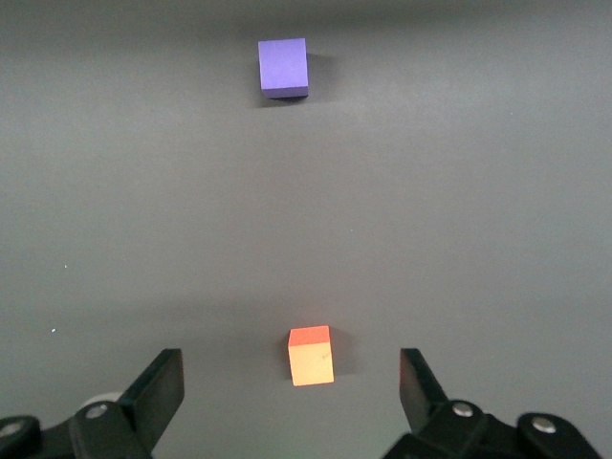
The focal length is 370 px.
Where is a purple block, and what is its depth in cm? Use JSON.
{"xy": [283, 67], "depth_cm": 48.2}
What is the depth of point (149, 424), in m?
0.123
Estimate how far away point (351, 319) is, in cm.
58.9
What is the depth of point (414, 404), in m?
0.127
